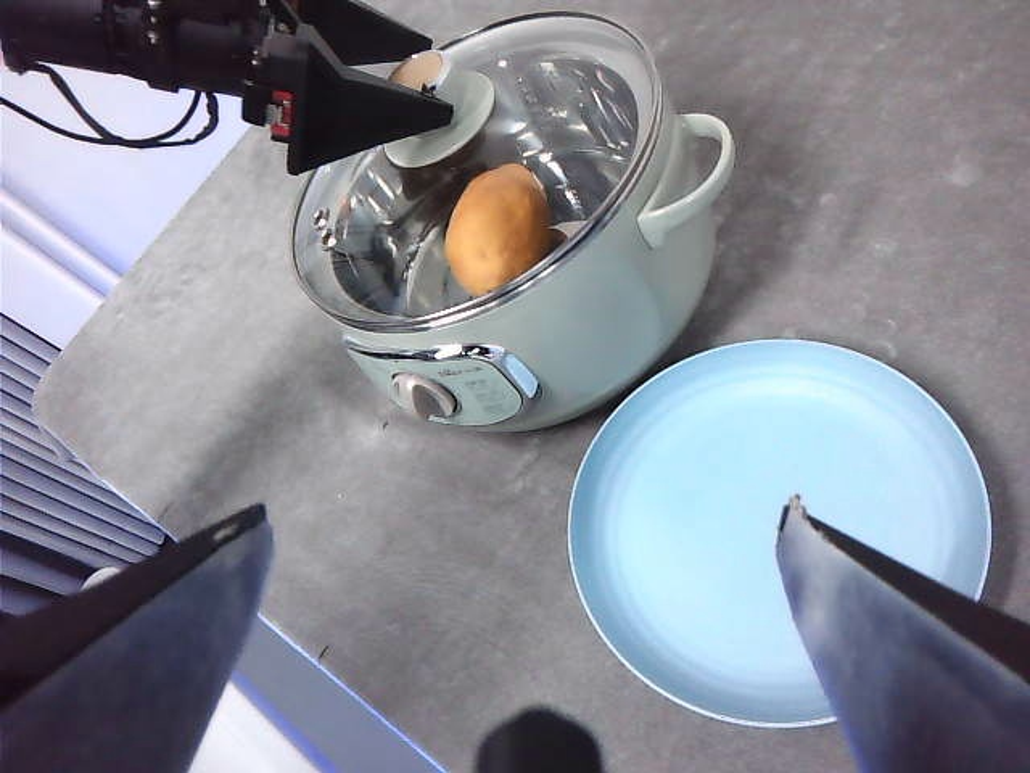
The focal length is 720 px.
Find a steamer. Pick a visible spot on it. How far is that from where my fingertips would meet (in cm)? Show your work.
Where the fingertips would meet: at (527, 524), depth ~ 13.4 cm
Steamer: at (531, 356), depth ~ 38.8 cm
Forward = object depth - fingertip depth = 38.8 - 13.4 = 25.4 cm
Right of the fingertips ~ 0.2 cm
Down from the fingertips ~ -4.1 cm
Straight-line distance = sqrt(forward**2 + right**2 + down**2) = sqrt(25.4**2 + 0.2**2 + (-4.1)**2) = 25.7 cm
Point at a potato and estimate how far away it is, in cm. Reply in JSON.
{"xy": [498, 227], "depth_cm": 43.5}
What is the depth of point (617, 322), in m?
0.394
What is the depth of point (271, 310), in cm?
66.9
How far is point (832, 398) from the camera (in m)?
0.395
